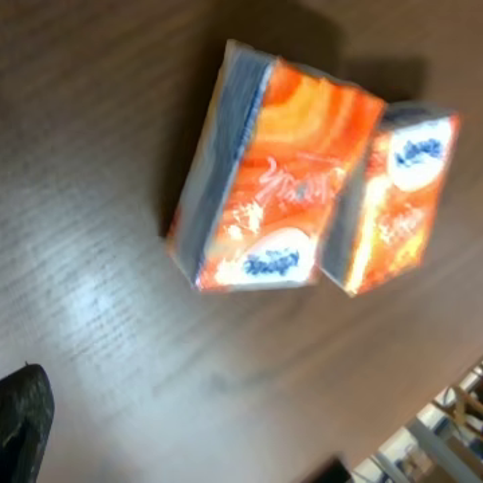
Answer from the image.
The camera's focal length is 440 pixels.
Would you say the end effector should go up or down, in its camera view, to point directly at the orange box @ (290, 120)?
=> up
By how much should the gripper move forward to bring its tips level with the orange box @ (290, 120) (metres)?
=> 0.058 m
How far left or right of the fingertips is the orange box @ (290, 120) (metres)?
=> right 0.008 m
